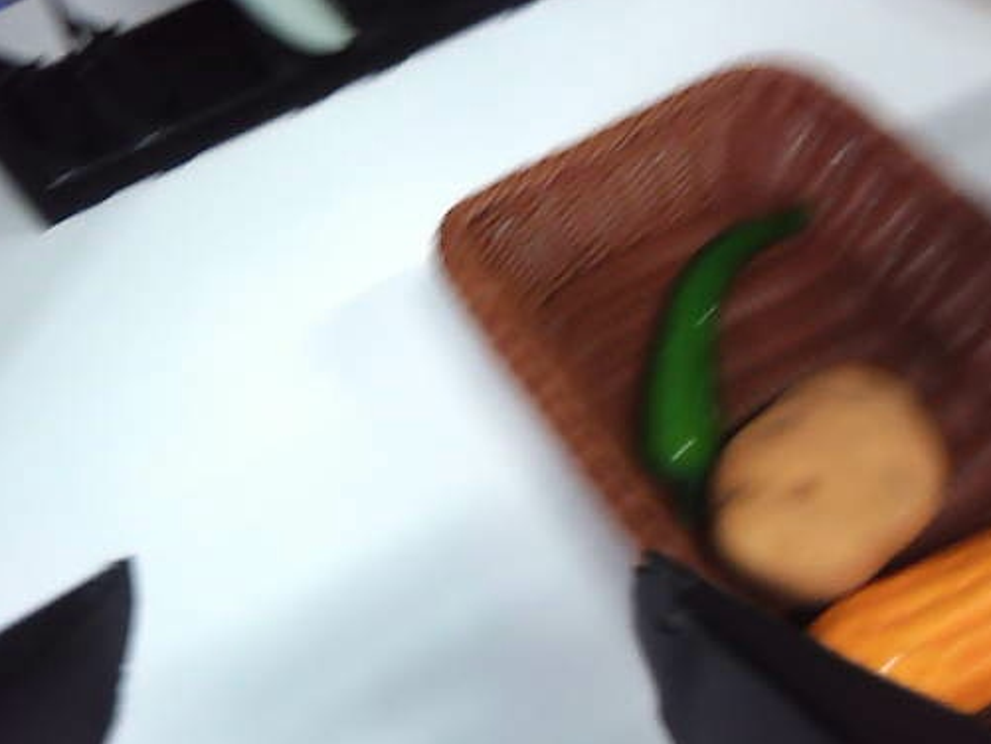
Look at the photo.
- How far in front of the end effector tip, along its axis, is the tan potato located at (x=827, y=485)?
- 15.4 cm.
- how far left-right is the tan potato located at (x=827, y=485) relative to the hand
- Right: 14.5 cm.
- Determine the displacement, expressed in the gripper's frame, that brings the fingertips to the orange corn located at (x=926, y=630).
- Right: 16.7 cm, down: 9.1 cm, forward: 12.2 cm.
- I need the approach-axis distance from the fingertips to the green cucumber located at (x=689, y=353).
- 24.0 cm.
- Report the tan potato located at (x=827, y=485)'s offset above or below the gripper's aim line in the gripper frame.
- Down: 5.7 cm.
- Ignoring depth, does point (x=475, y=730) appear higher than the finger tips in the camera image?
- No.
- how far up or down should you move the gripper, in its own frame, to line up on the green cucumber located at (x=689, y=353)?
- Down: 3.8 cm.
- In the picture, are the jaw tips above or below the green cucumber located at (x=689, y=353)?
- Below.
